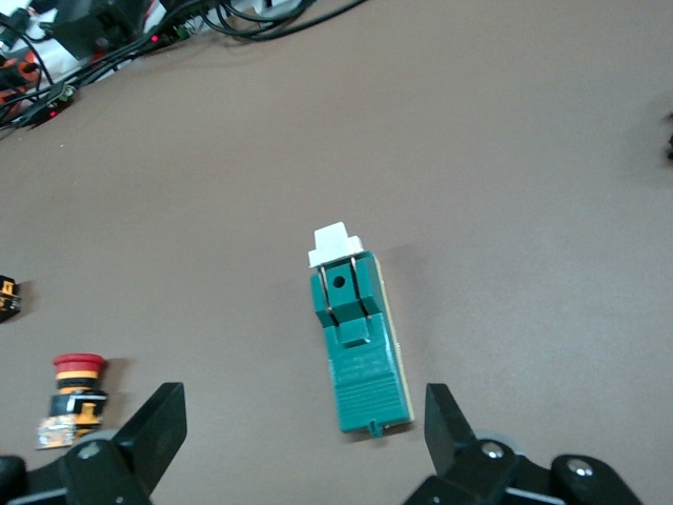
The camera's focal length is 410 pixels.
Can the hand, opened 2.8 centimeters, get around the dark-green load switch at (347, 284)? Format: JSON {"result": false}
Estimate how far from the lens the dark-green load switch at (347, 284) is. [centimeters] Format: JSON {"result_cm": 27}
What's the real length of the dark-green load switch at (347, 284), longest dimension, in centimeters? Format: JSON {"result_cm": 14}
